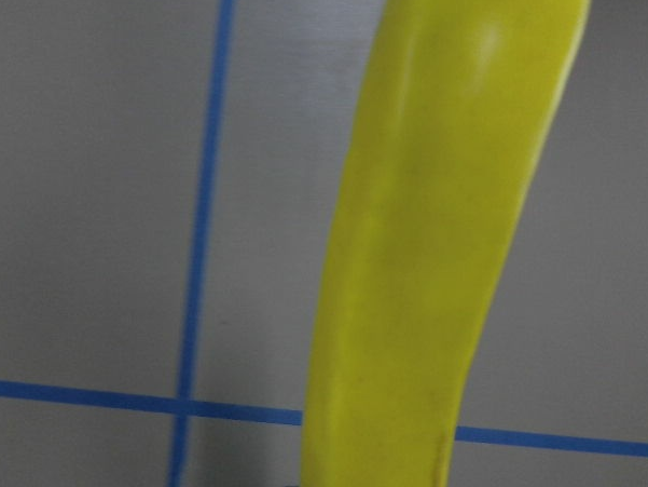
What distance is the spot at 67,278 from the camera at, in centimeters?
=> 31.7 centimeters
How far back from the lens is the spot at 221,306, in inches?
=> 12.7 inches
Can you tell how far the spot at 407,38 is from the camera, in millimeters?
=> 105 millimeters
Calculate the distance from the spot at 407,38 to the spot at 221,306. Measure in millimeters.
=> 247 millimeters
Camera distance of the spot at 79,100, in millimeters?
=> 326 millimeters
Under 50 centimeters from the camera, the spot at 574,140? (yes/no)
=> yes
